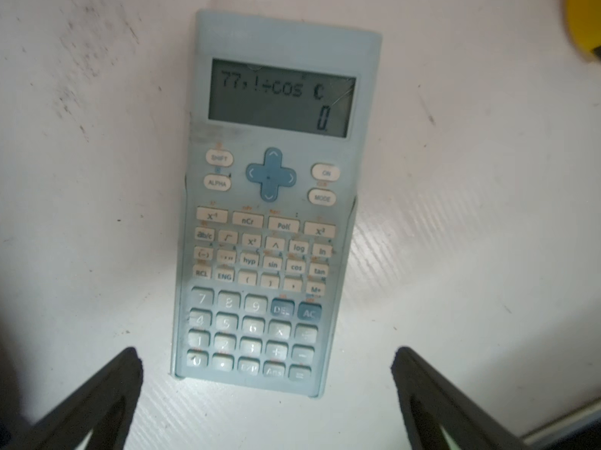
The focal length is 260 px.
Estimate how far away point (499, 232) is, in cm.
12.7
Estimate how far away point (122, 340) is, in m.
0.145
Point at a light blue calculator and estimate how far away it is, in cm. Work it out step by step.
Position in the image: (286, 77)
Edges: (240, 384), (290, 21)
Apparent size = sqrt((290 - 240)**2 + (384 - 21)**2) = 366 px
Physical size ~ 15.9 cm
Depth = focal length * physical size / apparent size = 260 * 15.9 / 366 = 11.3 cm
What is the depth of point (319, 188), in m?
0.113
